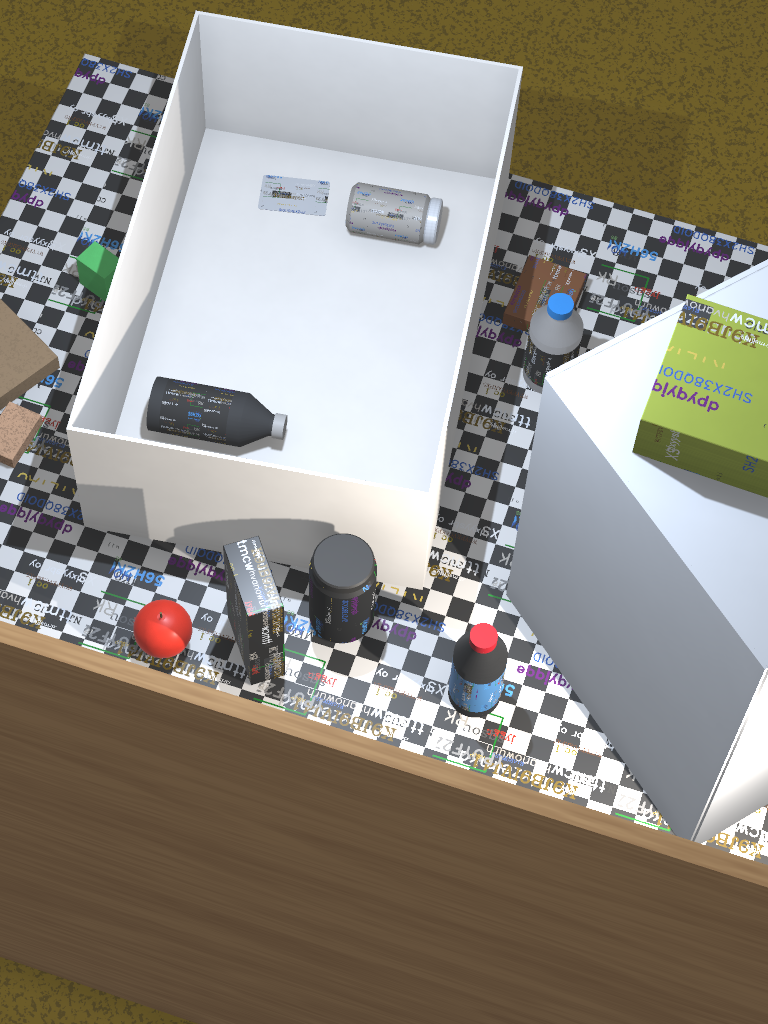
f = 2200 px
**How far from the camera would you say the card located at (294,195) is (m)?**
2.79 m

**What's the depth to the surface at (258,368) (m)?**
2.66 m

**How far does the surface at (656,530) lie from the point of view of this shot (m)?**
2.05 m

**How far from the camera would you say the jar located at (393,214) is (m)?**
2.71 m

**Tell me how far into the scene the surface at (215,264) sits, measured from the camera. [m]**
2.74 m

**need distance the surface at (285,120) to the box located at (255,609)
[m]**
0.77 m

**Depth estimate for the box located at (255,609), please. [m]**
2.32 m

